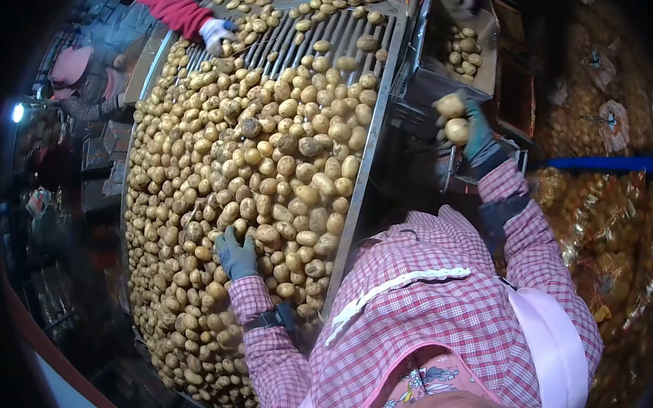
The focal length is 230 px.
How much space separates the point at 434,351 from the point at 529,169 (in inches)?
63.30

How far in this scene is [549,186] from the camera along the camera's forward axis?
0.719 metres

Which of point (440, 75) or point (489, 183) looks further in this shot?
point (440, 75)

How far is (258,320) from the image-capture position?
414 mm

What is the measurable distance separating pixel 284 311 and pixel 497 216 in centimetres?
48.3

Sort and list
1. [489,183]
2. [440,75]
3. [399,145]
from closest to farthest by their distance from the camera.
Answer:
[489,183], [440,75], [399,145]

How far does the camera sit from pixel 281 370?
0.977 ft

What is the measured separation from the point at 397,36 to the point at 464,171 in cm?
48.2

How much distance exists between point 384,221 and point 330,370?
4.865 ft

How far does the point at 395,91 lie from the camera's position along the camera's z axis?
2.782 feet

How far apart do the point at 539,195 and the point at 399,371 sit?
119.6cm

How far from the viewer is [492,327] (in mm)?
127

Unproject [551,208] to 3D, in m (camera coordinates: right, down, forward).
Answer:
(1.094, -0.008, 0.690)

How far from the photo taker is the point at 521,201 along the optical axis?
0.976ft

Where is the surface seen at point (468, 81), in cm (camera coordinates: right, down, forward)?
(52.8, -48.5, 64.8)

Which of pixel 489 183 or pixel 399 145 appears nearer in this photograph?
pixel 489 183

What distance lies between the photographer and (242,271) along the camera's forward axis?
1.569 feet

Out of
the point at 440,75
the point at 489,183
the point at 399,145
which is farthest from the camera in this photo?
the point at 399,145

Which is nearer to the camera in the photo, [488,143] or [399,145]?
[488,143]

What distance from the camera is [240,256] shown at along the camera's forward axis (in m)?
0.495

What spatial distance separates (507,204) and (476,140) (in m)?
0.133

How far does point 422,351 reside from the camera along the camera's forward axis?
161 mm

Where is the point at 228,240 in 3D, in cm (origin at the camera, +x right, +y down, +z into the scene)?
(-24.3, 8.5, 52.1)
